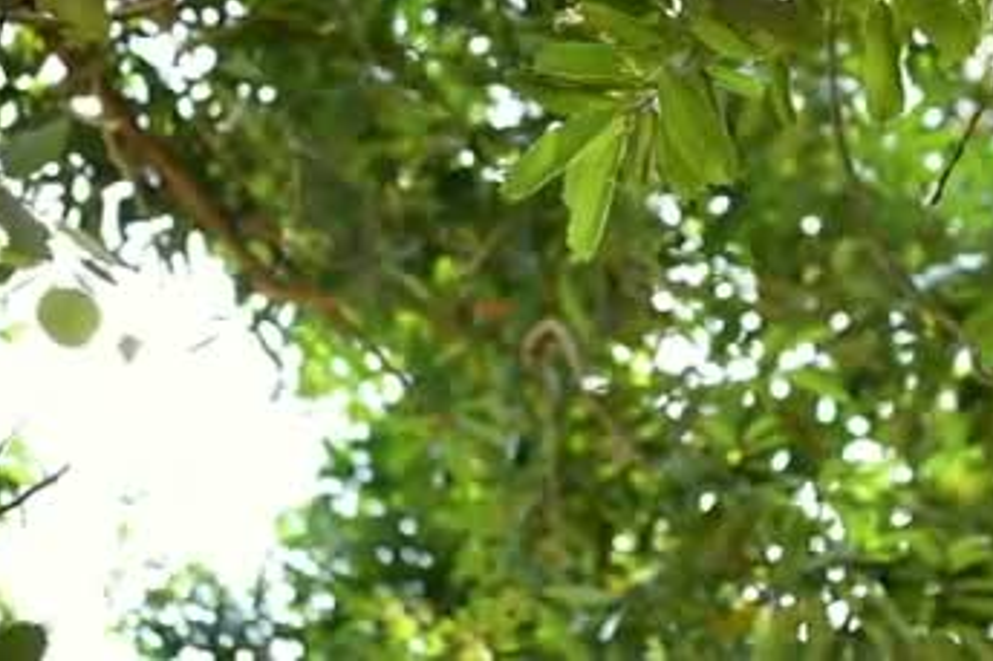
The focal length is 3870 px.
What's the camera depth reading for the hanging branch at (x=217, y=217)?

About 10.1 feet.

